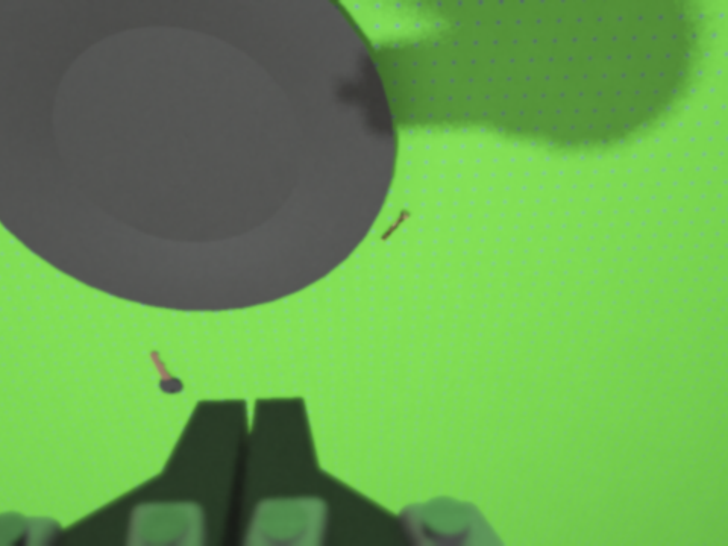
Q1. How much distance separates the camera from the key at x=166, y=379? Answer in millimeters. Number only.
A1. 511

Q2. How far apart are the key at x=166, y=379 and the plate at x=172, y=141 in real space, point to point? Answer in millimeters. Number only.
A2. 223

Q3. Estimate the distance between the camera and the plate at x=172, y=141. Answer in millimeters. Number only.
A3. 366

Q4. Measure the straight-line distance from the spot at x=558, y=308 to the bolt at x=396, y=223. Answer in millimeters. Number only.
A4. 150

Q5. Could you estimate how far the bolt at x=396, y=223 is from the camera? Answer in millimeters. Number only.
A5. 413

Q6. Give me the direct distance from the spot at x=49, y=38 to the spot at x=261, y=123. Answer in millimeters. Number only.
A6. 115

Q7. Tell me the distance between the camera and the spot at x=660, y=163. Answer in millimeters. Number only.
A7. 398

